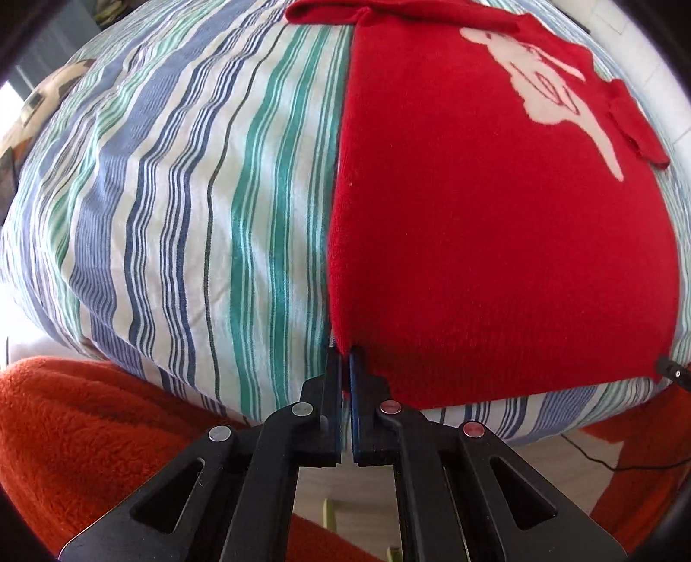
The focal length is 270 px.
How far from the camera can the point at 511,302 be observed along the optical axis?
10.0cm

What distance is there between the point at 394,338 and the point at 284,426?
5.8cm

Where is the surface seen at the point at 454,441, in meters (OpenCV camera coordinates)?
(0.033, 0.045, 0.063)

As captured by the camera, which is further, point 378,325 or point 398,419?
point 378,325

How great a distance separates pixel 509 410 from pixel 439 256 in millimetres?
89

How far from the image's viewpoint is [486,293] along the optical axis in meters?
0.101

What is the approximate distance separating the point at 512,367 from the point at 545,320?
0.088 feet

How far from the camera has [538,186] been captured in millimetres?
100

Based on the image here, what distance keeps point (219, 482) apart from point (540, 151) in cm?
19.4

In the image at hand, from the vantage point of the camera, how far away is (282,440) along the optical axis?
6.0 cm

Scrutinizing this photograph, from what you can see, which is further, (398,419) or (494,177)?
(494,177)

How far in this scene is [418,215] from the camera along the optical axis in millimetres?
105

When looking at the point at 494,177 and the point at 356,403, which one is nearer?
the point at 356,403

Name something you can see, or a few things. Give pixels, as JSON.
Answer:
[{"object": "sleeve", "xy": [328, 11]}, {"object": "striped duvet", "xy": [194, 215]}]

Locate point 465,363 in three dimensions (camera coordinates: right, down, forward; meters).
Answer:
(0.054, 0.033, 0.103)

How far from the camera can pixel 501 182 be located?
10.2cm

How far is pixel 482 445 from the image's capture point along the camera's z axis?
56mm

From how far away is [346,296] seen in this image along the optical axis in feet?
0.357
